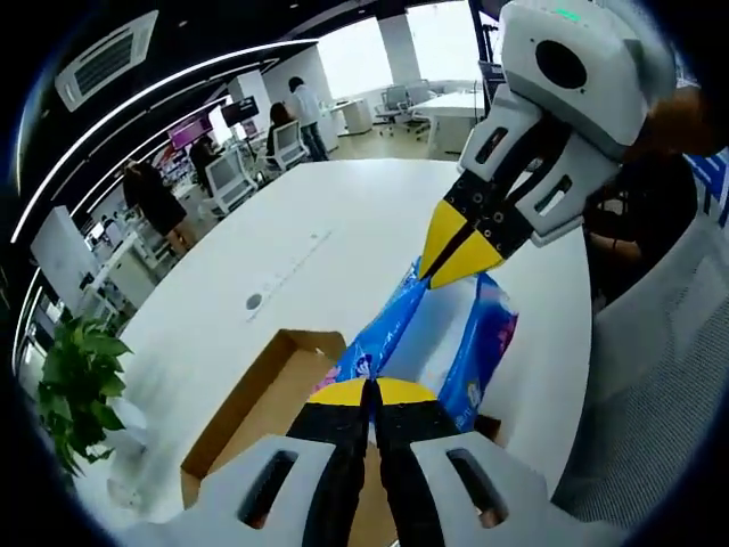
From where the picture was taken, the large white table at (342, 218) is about 605 mm away.
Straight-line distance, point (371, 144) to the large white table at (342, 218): 3562 mm.
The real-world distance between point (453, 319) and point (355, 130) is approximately 4999 mm.
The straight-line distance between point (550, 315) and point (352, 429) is 359 mm.
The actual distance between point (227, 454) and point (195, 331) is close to 328 mm.
